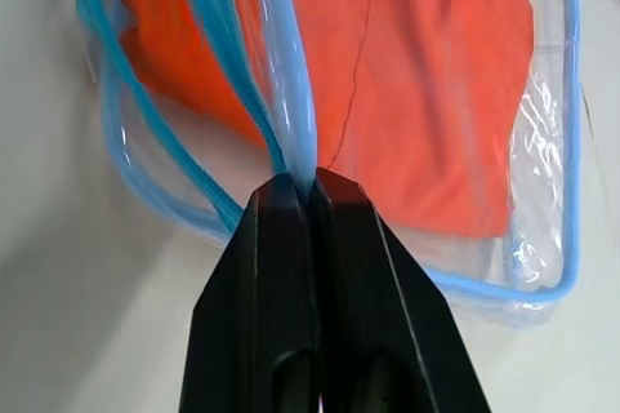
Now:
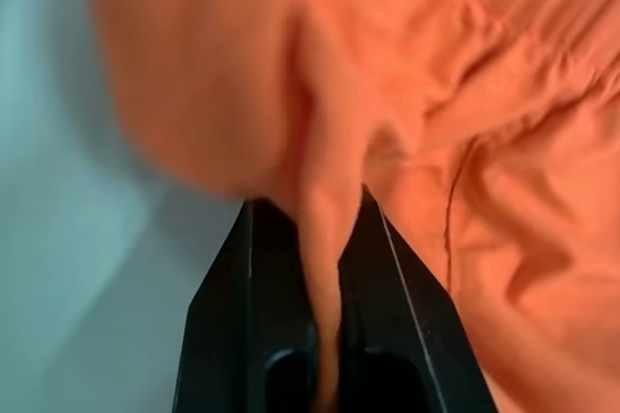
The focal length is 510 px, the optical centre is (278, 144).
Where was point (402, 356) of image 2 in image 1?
on the gripper
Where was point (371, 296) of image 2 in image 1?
on the gripper
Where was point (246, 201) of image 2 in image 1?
moved
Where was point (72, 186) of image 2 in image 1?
out of view
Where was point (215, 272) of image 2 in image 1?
on the gripper
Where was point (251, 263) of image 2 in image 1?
on the gripper
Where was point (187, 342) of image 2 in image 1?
on the gripper
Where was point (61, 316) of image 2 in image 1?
out of view
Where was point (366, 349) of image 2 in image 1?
on the gripper
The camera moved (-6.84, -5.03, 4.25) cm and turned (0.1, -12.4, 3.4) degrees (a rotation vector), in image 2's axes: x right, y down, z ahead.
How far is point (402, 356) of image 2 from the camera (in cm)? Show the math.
Same point in image 1: it moves with the camera, so can't triangulate
Depth by eye ≈ 5.6 cm
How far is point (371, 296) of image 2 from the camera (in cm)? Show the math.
Same point in image 1: it moves with the camera, so can't triangulate
Depth by eye ≈ 6.2 cm
